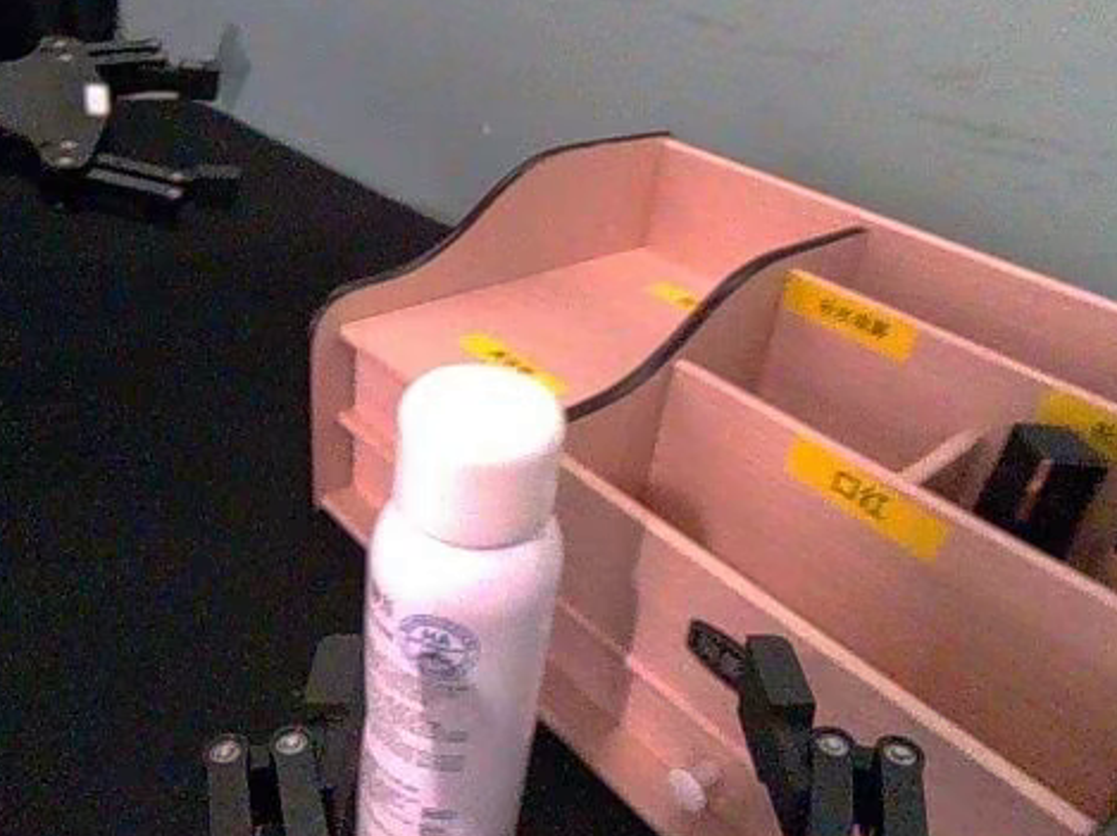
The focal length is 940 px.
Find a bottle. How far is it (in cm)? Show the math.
Location: (465, 556)
Endpoints: (364, 618), (549, 632)
Apparent size = √((549 - 364)² + (632 - 618)²) = 186 px
Actual size ≈ 4.2 cm
Distance = focal length · actual size / apparent size = 940 · 4.2 / 186 = 21.2 cm
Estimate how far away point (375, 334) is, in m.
0.348
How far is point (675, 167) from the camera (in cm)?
42.9
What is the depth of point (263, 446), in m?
0.422
